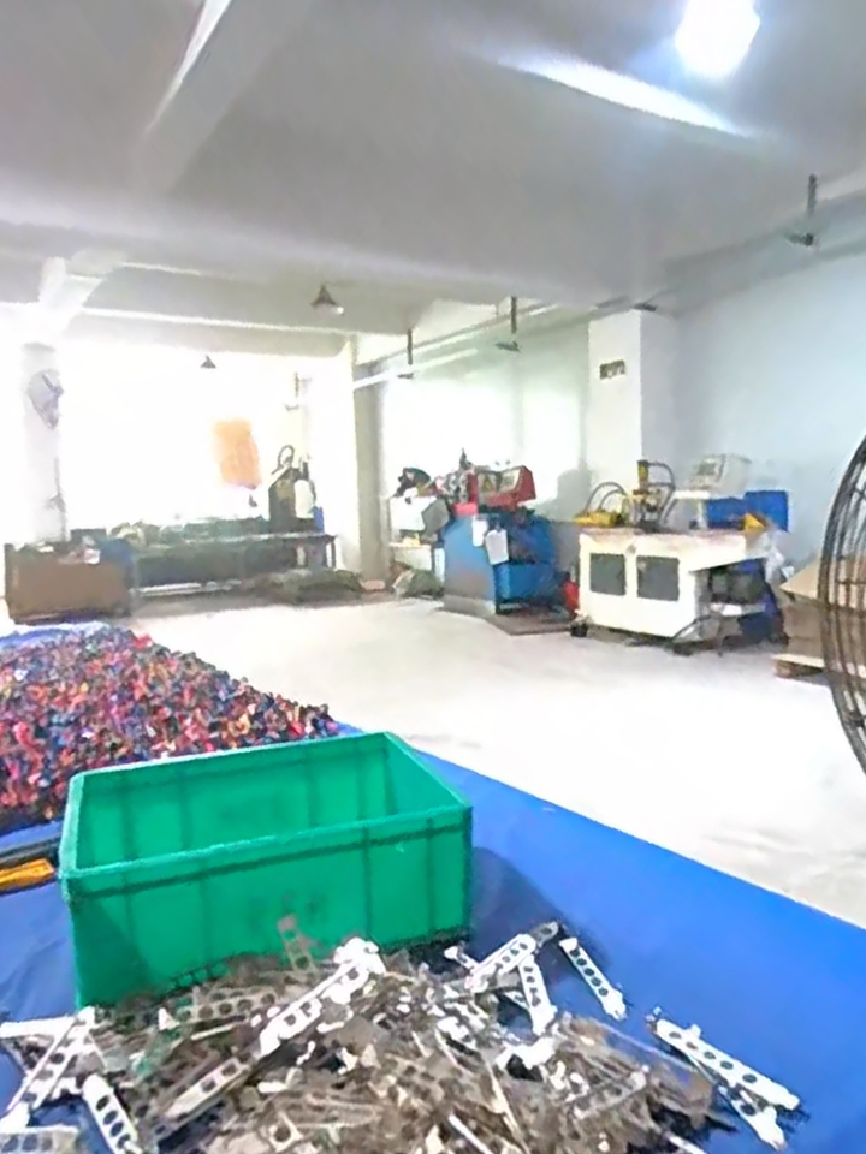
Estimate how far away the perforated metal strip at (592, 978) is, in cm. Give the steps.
Endpoints: (567, 936), (624, 1019)
Real size: about 9.7 cm
Apparent size = sqrt((624 - 567)^2 + (1019 - 936)^2) = 101 px
Focal length: about 840 px
Distance = focal length * real size / apparent size = 840 * 9.7 / 101 = 80.7 cm
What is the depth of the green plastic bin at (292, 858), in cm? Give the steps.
Endpoints: (62, 894), (473, 831)
Real size: about 47.9 cm
Apparent size = sqrt((473 - 62)^2 + (894 - 831)^2) = 416 px
Distance = focal length * real size / apparent size = 840 * 47.9 / 416 = 96.7 cm
